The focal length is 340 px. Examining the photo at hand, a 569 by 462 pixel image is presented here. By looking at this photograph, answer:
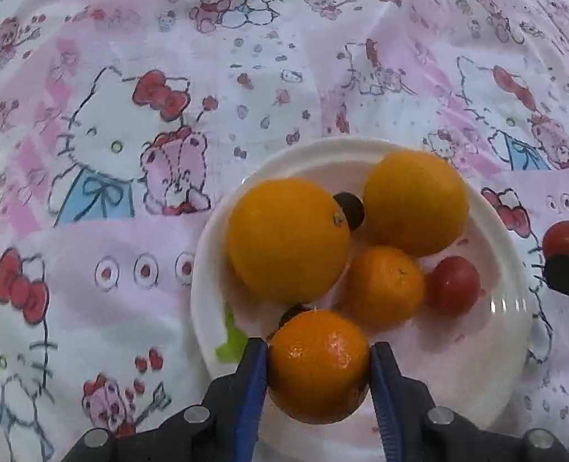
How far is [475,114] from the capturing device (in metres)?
0.252

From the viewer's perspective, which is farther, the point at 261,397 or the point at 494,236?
the point at 494,236

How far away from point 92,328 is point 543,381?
11.20 inches

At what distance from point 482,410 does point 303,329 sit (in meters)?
0.121

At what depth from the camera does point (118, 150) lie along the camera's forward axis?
0.661 ft

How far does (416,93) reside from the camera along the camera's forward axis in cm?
25.7

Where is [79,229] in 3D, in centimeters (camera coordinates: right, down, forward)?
(-11.9, -0.3, 17.3)

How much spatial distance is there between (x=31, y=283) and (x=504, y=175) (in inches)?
13.00

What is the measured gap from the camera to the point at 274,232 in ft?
0.499

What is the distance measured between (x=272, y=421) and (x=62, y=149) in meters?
0.211

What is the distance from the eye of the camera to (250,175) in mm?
195

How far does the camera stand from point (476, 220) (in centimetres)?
20.0

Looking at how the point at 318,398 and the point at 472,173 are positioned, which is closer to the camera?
the point at 318,398

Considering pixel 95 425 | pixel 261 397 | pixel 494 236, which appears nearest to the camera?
pixel 261 397

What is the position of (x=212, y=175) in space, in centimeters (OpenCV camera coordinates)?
(-4.4, -3.4, 20.4)

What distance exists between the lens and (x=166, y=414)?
147mm

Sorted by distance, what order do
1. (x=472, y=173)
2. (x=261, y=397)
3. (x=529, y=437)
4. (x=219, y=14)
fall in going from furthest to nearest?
(x=219, y=14) → (x=472, y=173) → (x=261, y=397) → (x=529, y=437)

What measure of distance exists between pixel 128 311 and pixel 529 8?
632 millimetres

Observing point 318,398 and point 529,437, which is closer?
point 529,437

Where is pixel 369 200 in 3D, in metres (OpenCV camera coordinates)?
(0.047, -0.018, 0.187)

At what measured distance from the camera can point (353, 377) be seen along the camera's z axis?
0.102 metres

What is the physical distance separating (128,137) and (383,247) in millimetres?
175

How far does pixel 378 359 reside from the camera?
10.2 cm
